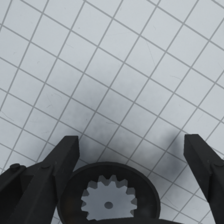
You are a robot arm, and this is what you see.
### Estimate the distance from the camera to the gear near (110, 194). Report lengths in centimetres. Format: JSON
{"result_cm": 19.5}

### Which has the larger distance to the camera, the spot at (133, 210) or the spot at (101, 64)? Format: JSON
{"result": "spot at (133, 210)"}

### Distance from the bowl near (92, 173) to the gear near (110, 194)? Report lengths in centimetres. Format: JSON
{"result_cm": 2.4}

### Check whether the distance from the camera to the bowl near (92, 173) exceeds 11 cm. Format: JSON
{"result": true}

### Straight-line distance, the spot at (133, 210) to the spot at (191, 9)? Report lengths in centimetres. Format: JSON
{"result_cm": 17.7}

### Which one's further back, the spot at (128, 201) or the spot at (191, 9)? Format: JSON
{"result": "spot at (128, 201)"}

